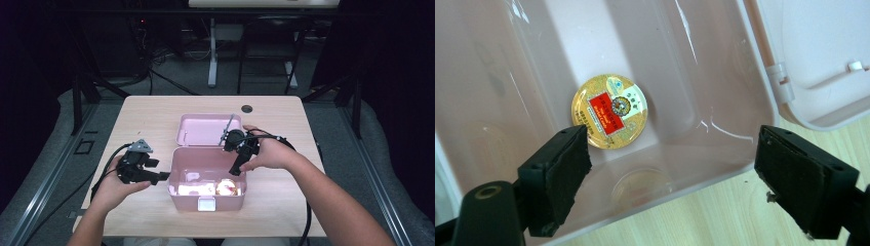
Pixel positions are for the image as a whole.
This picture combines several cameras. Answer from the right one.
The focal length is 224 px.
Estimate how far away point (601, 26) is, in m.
0.22
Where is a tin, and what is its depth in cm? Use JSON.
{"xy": [609, 111], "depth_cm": 20.6}
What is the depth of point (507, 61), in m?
0.22
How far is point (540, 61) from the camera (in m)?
0.22
